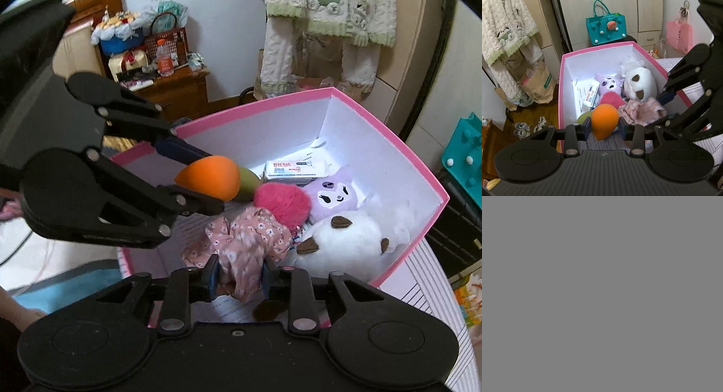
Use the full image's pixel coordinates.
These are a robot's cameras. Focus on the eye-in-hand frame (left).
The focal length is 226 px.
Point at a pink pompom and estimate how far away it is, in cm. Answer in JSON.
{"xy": [283, 202], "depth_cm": 22.2}
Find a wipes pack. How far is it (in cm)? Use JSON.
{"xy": [295, 169], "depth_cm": 25.8}
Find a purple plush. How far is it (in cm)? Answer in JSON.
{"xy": [334, 193], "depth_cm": 24.3}
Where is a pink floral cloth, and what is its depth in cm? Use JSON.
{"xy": [247, 238], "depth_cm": 13.3}
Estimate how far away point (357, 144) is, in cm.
25.8
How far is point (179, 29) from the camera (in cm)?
82.2
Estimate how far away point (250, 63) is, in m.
1.230
